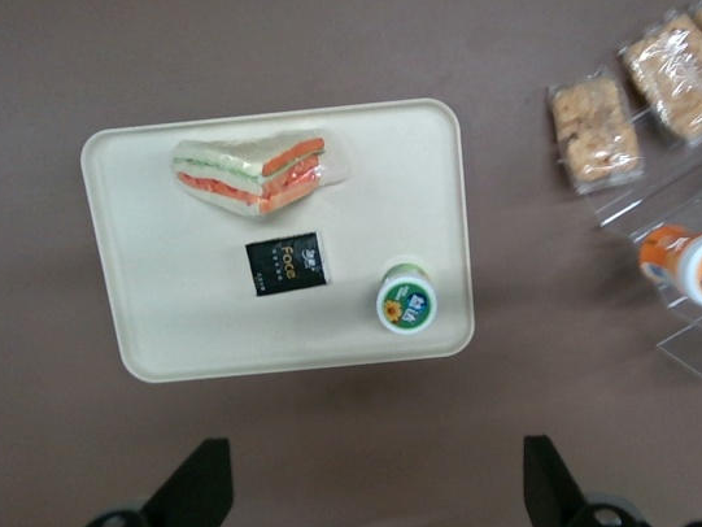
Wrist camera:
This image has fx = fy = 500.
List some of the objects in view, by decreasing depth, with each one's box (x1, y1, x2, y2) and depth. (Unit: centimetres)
white tray: [82, 99, 474, 382]; 53.1 cm
black packet: [245, 232, 327, 296]; 49.6 cm
wrapped sandwich: [549, 69, 644, 193]; 46.0 cm
green white container: [376, 264, 437, 335]; 45.1 cm
wrapped sandwich: [173, 132, 327, 217]; 40.7 cm

